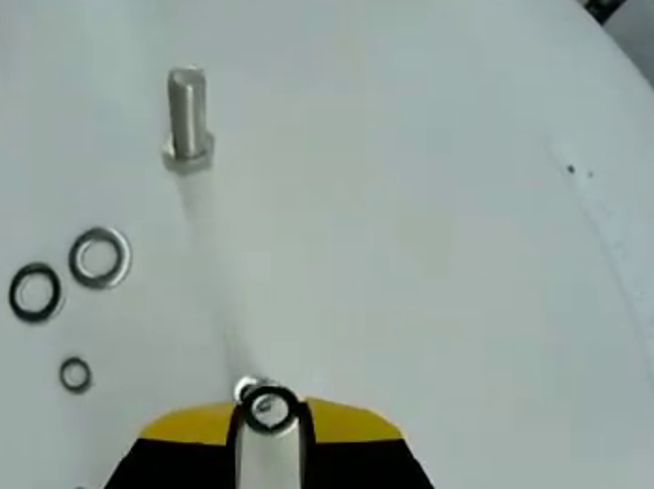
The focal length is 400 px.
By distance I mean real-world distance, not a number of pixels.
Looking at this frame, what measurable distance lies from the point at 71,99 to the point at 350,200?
0.691 feet

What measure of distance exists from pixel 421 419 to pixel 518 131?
27.3 centimetres

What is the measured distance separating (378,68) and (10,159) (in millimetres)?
298

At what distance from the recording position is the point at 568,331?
25.8 centimetres

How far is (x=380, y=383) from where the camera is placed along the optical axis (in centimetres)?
20.6

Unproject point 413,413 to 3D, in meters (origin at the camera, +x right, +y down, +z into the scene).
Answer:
(0.051, 0.093, 0.204)

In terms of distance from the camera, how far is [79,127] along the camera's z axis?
22.0 cm

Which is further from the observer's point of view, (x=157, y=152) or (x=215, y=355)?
(x=157, y=152)

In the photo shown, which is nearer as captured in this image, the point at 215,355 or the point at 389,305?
the point at 215,355

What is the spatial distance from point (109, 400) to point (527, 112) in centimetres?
42.5

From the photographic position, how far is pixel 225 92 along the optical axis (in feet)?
0.86

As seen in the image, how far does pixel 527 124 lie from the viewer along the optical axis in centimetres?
34.7

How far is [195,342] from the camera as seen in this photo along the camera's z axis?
18.9cm

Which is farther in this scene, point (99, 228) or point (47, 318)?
point (99, 228)

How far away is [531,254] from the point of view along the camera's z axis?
27.6 centimetres

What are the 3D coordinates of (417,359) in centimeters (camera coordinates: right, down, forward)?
(5.3, 6.5, 21.7)

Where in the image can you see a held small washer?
(270, 411)

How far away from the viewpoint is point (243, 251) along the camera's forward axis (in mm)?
216
